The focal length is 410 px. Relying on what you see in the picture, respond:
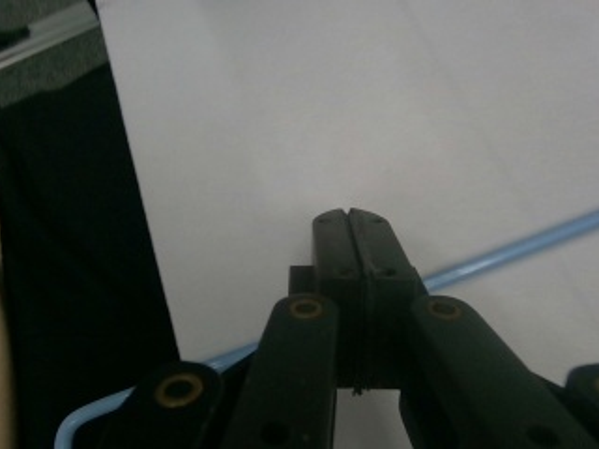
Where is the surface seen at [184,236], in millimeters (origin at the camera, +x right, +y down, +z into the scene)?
(-37, 4, 131)

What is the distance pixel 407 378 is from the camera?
0.07 m

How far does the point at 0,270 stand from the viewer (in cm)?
20.9

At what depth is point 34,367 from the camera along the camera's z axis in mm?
190

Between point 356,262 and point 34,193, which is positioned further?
point 34,193

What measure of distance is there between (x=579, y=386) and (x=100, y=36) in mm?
1285

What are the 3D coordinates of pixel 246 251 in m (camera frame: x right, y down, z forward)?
(-0.016, 0.008, 0.126)

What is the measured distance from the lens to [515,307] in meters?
0.11

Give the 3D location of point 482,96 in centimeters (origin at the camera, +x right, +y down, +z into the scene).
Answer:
(5.8, -4.1, 12.7)

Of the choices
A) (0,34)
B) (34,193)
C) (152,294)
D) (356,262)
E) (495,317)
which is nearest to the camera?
(356,262)

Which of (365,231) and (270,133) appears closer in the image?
(365,231)

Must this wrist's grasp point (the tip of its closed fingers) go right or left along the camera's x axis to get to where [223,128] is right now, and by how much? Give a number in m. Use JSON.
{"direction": "left", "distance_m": 0.038}

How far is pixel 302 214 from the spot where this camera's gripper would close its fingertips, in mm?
20

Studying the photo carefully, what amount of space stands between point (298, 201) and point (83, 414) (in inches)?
3.17

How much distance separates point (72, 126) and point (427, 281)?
24.4 centimetres

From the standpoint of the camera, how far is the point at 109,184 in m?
0.24

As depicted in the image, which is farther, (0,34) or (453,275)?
(0,34)

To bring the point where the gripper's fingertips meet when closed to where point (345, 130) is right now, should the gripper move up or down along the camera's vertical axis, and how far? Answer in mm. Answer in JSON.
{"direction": "up", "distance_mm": 37}

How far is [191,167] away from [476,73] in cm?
9.8

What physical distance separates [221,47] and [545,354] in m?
0.14

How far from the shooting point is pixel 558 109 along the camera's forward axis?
0.12 metres

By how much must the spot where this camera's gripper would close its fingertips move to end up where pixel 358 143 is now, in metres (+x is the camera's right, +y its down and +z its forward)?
(0.007, -0.032, 0.017)

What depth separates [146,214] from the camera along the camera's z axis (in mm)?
135

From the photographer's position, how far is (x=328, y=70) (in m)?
0.14

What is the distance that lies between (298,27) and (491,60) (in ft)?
0.22

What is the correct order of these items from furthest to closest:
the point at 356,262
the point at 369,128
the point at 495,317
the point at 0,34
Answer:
the point at 0,34
the point at 369,128
the point at 495,317
the point at 356,262

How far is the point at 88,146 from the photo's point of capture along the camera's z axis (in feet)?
0.83
